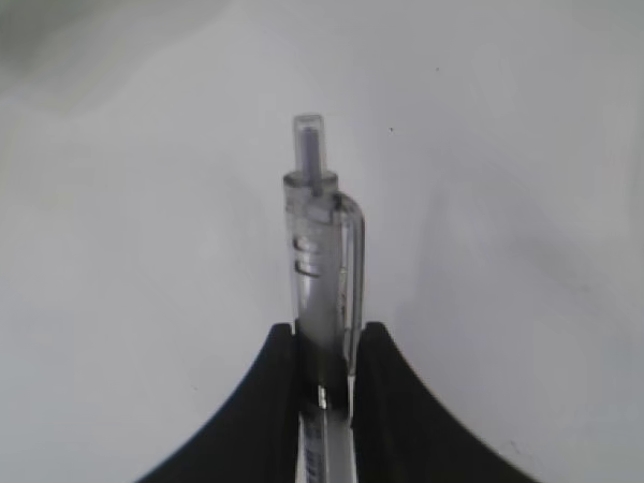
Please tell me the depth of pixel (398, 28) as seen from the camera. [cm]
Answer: Its depth is about 19.7 centimetres.
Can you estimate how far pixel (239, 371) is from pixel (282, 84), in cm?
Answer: Around 12.3 centimetres.
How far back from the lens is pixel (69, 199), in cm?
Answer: Pixel (69, 199) sits about 23.2 centimetres away.
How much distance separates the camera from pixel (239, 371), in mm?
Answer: Its depth is about 231 millimetres.
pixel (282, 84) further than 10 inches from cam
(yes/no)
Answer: no
